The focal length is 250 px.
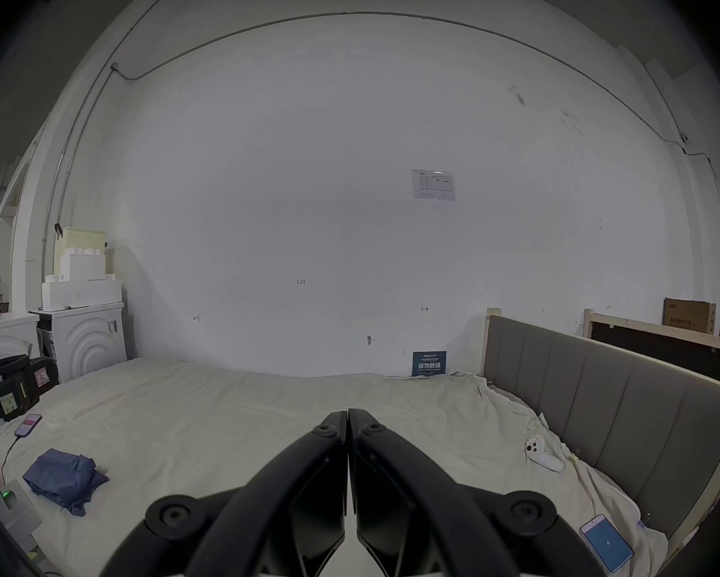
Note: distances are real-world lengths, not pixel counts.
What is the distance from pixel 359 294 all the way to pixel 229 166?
1042 millimetres

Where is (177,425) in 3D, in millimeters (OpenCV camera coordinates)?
(-567, 417, 544)

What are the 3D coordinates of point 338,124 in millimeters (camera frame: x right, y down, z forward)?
(-113, -908, 1172)

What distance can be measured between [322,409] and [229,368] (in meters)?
0.71

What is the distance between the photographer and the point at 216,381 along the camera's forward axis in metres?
0.95

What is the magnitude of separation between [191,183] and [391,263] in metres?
1.27

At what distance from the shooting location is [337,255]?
1185 mm

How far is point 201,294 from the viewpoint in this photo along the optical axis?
1190 millimetres

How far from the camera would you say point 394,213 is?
1182mm

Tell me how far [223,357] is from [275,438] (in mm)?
789

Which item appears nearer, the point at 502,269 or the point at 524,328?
the point at 524,328

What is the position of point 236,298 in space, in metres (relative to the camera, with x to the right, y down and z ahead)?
(-0.644, 0.043, 1.188)

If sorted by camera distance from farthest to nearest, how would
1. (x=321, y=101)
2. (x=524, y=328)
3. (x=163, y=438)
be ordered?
(x=321, y=101) > (x=524, y=328) > (x=163, y=438)

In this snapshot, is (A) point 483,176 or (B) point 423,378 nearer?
(B) point 423,378

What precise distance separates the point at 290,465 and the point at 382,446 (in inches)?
1.20

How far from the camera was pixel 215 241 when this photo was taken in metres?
1.19

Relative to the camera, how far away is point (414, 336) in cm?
118.7

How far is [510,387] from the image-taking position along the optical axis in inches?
31.13

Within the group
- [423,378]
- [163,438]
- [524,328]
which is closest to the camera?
[163,438]

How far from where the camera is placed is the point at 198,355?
3.903 feet

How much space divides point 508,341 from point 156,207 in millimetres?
2074

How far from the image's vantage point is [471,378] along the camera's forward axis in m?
1.02
